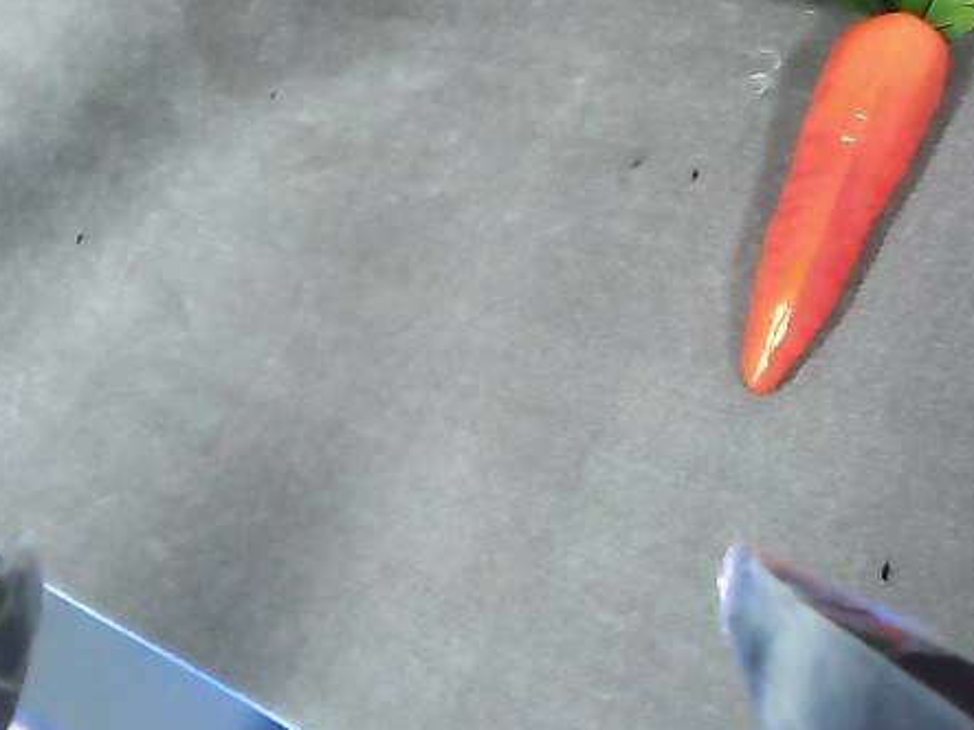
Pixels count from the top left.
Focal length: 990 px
how far left-right is the carrot @ x=880, y=86 relative to the hand
Reply in plain English. That's 165 mm to the right.
The carrot @ x=880, y=86 is how far from the camera? Reply in plain English. The carrot @ x=880, y=86 sits about 335 mm away.
In the wrist camera, up or down from the end effector centerline, how far is the carrot @ x=880, y=86? Reply in plain English. A correction of 44 mm up.
